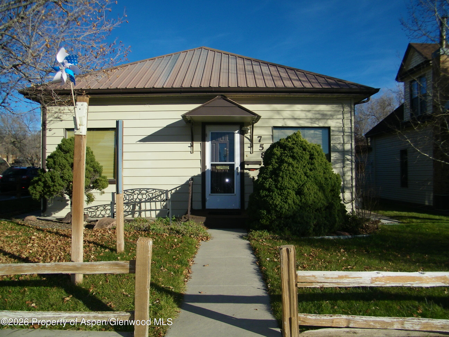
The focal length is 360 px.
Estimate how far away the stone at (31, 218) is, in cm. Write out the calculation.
Opposite edges: (23, 219), (36, 218)
Actual size: about 29.5 cm
Apparent size = sqrt((36 - 23)^2 + (219 - 218)^2) = 13 px
Distance = focal length * actual size / apparent size = 360 * 29.5 / 13 = 816.9 cm
